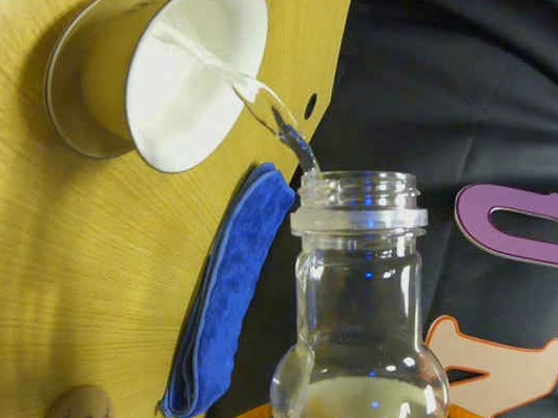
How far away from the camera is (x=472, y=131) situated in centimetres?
56.5

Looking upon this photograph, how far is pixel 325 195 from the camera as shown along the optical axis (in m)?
0.090

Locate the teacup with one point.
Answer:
(177, 69)

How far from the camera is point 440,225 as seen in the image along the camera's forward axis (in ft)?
1.694

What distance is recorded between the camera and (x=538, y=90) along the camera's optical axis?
465 mm

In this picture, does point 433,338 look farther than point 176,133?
Yes

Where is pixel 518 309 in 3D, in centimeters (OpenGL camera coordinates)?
(38.7, -18.0, -42.2)

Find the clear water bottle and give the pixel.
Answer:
[359, 363]

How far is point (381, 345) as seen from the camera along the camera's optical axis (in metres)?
0.085

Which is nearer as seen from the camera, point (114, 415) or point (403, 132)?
point (114, 415)

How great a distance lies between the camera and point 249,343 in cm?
46.8

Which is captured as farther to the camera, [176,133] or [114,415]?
[114,415]

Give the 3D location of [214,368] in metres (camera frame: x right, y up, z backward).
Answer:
(-0.080, -0.190, -0.326)

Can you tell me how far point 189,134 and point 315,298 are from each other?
91 mm

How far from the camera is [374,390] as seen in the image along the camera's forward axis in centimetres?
7.8

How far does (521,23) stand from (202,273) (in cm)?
71.7

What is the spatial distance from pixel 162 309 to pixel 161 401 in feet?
0.390

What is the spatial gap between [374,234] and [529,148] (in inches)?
25.60

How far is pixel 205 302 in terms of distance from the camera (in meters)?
0.306
